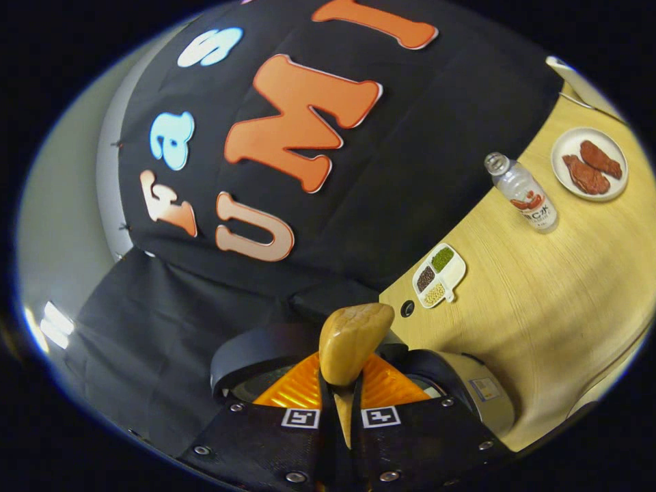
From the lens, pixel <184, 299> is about 0.849 m away.
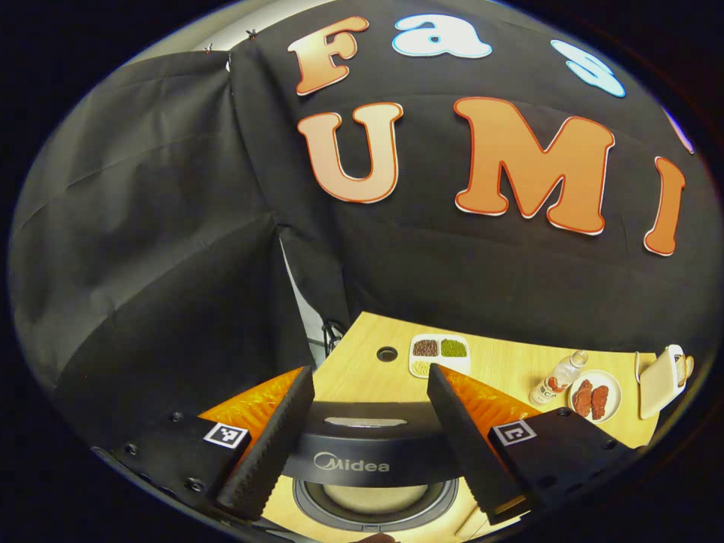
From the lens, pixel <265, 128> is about 0.660 m away.
